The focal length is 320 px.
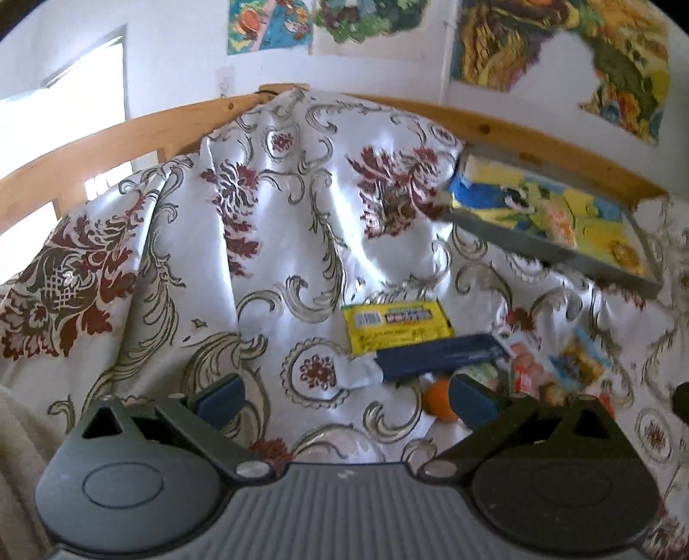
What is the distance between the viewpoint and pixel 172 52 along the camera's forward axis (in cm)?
61.6

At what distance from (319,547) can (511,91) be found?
0.738 m

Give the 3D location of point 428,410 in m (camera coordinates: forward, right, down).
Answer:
(0.256, 0.069, 0.096)

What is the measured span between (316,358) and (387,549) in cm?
24.8

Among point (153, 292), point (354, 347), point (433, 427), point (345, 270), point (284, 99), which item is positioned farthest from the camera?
point (284, 99)

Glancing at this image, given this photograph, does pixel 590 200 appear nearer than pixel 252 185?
No

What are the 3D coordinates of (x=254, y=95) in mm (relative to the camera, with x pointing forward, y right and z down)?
(518, -184, -402)

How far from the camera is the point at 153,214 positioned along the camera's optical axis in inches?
10.04

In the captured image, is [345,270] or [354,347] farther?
[345,270]

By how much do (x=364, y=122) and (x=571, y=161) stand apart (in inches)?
16.78

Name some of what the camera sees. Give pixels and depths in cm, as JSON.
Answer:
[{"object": "orange round sweet", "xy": [439, 399], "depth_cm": 24.8}, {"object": "dark blue packet", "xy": [439, 358], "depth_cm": 27.9}, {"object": "grey tray", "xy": [556, 254], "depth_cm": 34.2}, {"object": "patterned cloth", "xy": [293, 241], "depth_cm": 35.1}, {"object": "yellow packet", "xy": [396, 330], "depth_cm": 30.5}]

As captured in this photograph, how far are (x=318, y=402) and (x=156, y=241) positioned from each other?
0.200 m

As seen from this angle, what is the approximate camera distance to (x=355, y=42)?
0.524 metres

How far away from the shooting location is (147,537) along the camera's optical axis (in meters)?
0.034

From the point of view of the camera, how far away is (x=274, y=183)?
374mm

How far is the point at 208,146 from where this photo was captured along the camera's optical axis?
33.4cm

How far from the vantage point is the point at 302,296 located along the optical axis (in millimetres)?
323

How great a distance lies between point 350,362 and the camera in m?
0.285
